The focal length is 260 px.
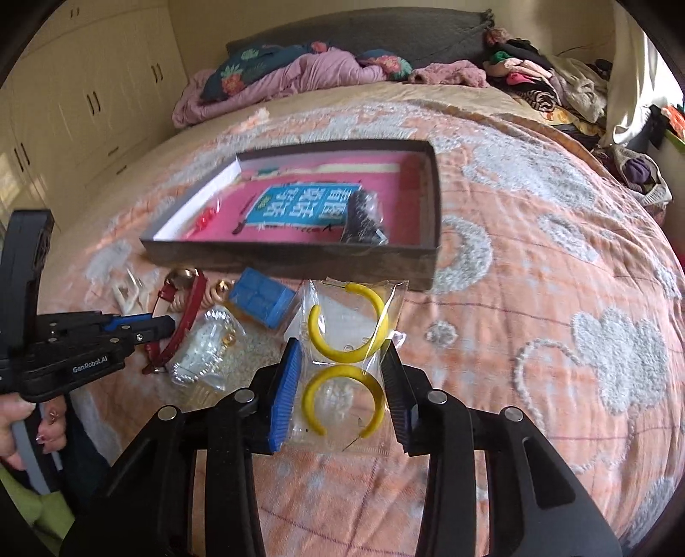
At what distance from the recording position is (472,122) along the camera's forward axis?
483 millimetres

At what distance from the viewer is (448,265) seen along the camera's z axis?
0.637ft

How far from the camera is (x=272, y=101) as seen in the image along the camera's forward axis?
3.821 ft

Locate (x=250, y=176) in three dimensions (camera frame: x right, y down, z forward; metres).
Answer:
(-0.144, -0.168, 0.381)

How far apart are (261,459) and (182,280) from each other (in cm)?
15.2

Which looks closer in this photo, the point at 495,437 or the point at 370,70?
the point at 495,437

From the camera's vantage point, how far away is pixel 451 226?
223 millimetres

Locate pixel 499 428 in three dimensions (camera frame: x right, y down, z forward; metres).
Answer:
(0.049, 0.045, 0.060)

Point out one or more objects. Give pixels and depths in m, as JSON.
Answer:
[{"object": "blue packet", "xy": [261, 302], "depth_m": 0.176}, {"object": "buckle", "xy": [189, 313], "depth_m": 0.178}, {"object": "bag", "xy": [364, 214], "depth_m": 0.202}]

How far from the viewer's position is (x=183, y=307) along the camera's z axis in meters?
0.195

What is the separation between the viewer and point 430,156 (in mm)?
285

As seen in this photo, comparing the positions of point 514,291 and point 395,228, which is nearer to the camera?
point 514,291

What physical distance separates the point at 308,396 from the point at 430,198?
0.207 meters

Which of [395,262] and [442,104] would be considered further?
[442,104]

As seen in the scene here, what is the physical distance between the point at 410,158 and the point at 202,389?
34.7 cm

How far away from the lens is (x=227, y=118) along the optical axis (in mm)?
1079

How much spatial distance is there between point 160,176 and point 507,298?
2.575 ft

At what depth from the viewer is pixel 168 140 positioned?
3.872 ft
